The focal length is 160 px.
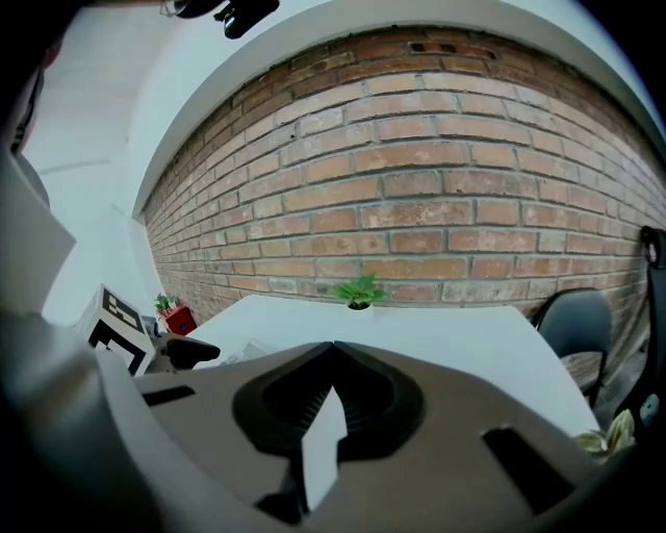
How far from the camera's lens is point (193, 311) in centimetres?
88.9

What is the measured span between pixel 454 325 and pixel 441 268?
0.12 meters

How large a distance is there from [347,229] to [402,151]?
197 millimetres

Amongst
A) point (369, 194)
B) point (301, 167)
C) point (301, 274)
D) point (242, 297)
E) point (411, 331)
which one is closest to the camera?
point (411, 331)

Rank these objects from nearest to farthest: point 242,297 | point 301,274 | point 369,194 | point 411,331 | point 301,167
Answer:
point 411,331 → point 369,194 → point 301,167 → point 301,274 → point 242,297

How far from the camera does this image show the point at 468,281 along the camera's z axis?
0.28 metres

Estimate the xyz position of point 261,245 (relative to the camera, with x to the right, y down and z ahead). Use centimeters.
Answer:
(-21.4, -5.8, 44.2)

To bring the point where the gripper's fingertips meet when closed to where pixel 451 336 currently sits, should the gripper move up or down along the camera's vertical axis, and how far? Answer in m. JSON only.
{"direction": "down", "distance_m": 0.079}

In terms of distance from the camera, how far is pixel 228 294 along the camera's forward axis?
596 mm

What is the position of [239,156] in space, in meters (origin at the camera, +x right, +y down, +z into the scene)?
(-0.281, -0.325, 0.376)

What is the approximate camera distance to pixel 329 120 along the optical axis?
27.3 cm

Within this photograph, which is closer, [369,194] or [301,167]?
[369,194]

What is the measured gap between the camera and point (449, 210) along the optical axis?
0.26m

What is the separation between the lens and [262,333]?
1.067 feet

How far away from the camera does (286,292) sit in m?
0.46

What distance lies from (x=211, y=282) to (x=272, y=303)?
1.398 feet

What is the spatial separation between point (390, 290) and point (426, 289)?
0.08 meters

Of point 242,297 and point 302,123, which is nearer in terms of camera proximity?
point 302,123

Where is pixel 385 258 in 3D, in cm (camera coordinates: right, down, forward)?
(11.3, -1.3, 33.1)

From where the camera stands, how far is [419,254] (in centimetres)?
30.3

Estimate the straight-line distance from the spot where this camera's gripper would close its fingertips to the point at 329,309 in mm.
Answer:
290

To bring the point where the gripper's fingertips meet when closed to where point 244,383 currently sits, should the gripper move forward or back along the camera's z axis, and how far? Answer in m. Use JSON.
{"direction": "back", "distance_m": 0.054}

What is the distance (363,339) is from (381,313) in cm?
8.9

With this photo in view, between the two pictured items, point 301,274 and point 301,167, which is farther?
point 301,274

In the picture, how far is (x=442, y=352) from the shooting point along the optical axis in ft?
0.69

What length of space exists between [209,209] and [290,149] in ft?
1.34

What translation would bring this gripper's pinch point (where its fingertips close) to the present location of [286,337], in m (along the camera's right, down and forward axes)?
(-0.092, 0.102, 0.201)
